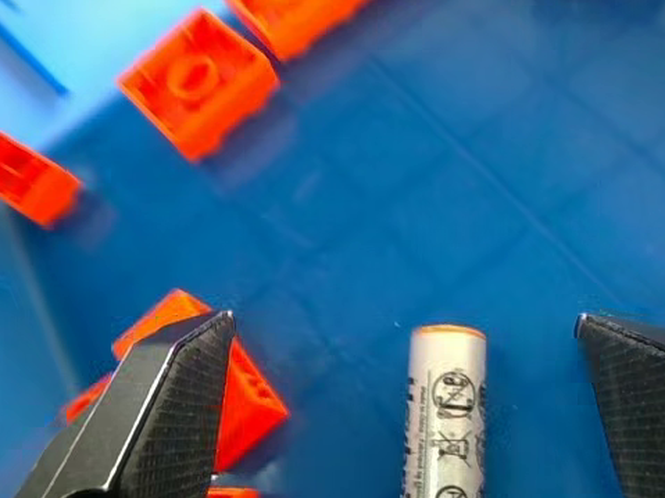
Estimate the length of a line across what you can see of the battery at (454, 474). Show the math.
True size ≈ 1.3 cm
Edges: (403, 474), (483, 475)
Apparent size = √((483 − 403)² + (475 − 474)²) = 80 px
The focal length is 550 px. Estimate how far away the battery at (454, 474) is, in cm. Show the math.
Distance = focal length × true size / apparent size = 550 × 1.3 / 80 = 8.9 cm
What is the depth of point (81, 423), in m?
0.064
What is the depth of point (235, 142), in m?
0.144
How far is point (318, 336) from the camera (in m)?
0.120
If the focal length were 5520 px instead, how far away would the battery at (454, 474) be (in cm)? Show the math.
Distance = focal length × true size / apparent size = 5520 × 1.3 / 80 = 89.7 cm
